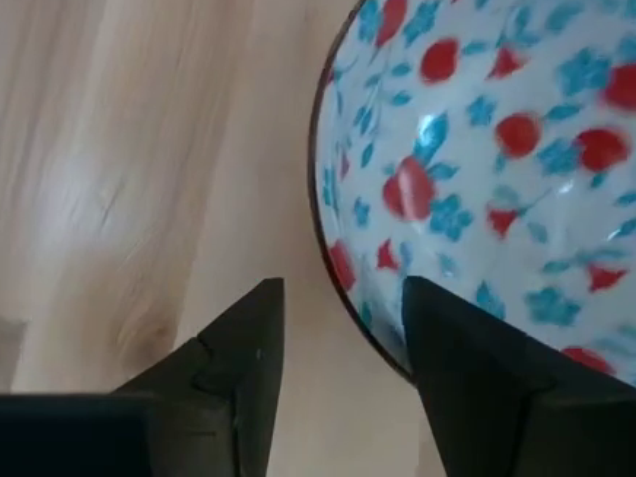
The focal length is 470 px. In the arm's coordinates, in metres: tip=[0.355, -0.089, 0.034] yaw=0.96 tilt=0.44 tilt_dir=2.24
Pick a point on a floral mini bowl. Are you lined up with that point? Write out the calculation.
Floral mini bowl: at (540, 118)
Spot straight below the gripper: (348, 301)
Gap right in the picture ≈ 0.071 m
Gap up in the picture ≈ 0.054 m
Picture right, in the arm's axes = (cos(yaw), sin(yaw)) = (cos(0.96), sin(0.96)) = (0.574, 0.819)
Picture up, in the arm's axes = (-sin(yaw), cos(yaw)) = (-0.819, 0.574)
Move = gap right × picture right + gap up × picture up = 0.071 × (0.574, 0.819) + 0.054 × (-0.819, 0.574) = (-0.003, 0.089) m
Goal = tip + move = (0.355, -0.089) + (-0.003, 0.089) = (0.352, 0.000) m
Distance to move = √((-0.003)² + 0.089²) = 0.089 m
Lined up (within 0.02 m)? 0.089 ≥ 0.02, so no
